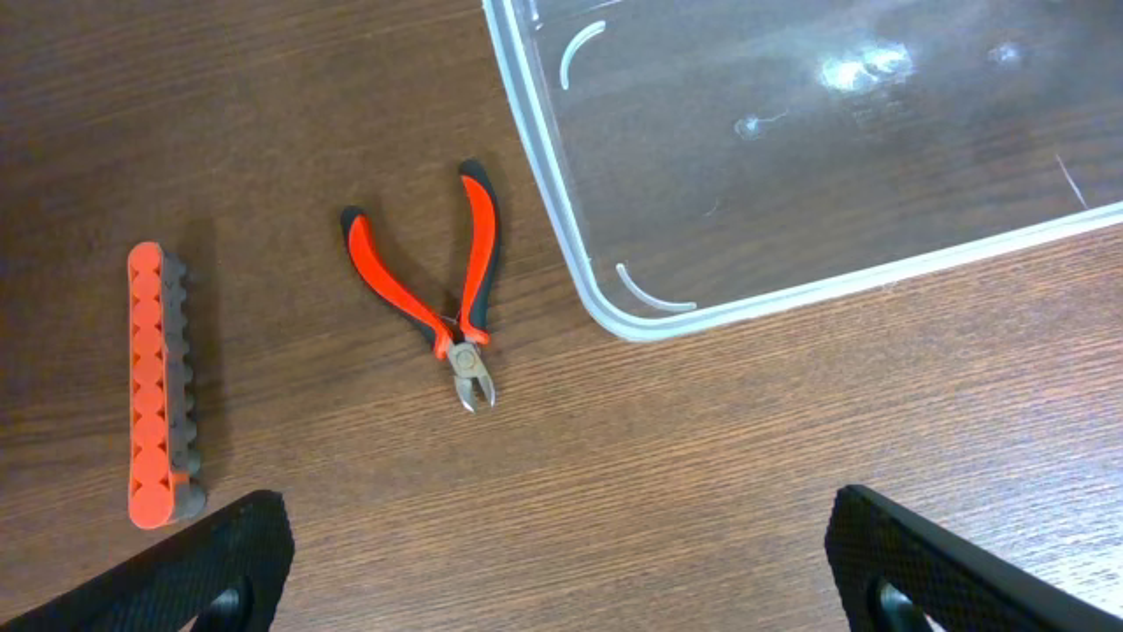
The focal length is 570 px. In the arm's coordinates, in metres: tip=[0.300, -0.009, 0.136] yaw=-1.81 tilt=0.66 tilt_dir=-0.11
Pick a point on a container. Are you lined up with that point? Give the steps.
Container: at (793, 151)
Spot straight below the gripper: (594, 469)
Gap right in the image ≈ 0.090 m
Gap up in the image ≈ 0.140 m
Image right, in the arm's axes = (cos(yaw), sin(yaw)) = (cos(-1.81), sin(-1.81)) = (-0.237, -0.972)
Image up, in the arm's axes = (-sin(yaw), cos(yaw)) = (0.972, -0.237)
Move = gap right × image right + gap up × image up = 0.090 × (-0.237, -0.972) + 0.140 × (0.972, -0.237) = (0.115, -0.121) m
Goal = tip + move = (0.300, -0.009) + (0.115, -0.121) = (0.415, -0.130) m
Length of the move = √(0.115² + (-0.121)²) = 0.167 m
Lined up (within 0.02 m)? 0.167 ≥ 0.02, so no
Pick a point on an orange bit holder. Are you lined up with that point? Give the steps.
Orange bit holder: at (165, 494)
Spot straight below the gripper: (594, 469)
Gap right in the image ≈ -0.172 m
Gap up in the image ≈ -0.012 m
Image right, in the arm's axes = (cos(yaw), sin(yaw)) = (cos(-1.81), sin(-1.81)) = (-0.237, -0.972)
Image up, in the arm's axes = (-sin(yaw), cos(yaw)) = (0.972, -0.237)
Move = gap right × image right + gap up × image up = -0.172 × (-0.237, -0.972) + (-0.012) × (0.972, -0.237) = (0.029, 0.170) m
Goal = tip + move = (0.300, -0.009) + (0.029, 0.170) = (0.329, 0.161) m
Length of the move = √(0.029² + 0.170²) = 0.172 m
Lined up (within 0.02 m)? 0.172 ≥ 0.02, so no
